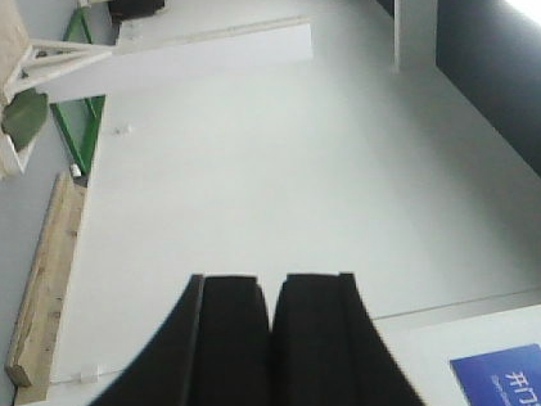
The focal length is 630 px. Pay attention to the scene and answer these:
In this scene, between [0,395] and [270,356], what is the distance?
2.647 m

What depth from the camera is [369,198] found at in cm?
340.5

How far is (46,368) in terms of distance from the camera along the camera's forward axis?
267.6 cm

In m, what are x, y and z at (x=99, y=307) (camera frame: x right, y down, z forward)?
(-0.781, 0.477, 2.951)

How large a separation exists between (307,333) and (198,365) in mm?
17

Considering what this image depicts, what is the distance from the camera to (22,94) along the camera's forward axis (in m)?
2.720

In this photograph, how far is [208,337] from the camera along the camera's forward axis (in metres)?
0.098

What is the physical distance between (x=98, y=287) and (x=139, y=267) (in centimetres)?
21.8

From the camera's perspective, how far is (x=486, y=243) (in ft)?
9.990

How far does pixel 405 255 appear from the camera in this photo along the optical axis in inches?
117.50

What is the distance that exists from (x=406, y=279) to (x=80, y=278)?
5.072 feet

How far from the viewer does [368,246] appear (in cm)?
306.4

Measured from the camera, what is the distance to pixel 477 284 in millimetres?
2820

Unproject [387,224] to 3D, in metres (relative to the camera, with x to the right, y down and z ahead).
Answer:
(0.587, 0.105, 3.195)

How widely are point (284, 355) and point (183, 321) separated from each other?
0.057 feet

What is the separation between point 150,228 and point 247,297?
3.381 meters

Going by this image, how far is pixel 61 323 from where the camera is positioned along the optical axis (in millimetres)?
2907

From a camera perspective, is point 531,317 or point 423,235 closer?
point 531,317

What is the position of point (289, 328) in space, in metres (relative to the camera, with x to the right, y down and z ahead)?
(0.003, 0.019, 0.096)

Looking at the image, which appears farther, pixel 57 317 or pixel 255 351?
pixel 57 317

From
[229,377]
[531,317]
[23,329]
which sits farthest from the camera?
[23,329]

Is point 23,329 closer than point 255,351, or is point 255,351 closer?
point 255,351

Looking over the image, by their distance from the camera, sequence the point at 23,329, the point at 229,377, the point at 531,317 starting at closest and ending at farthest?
the point at 229,377 < the point at 531,317 < the point at 23,329
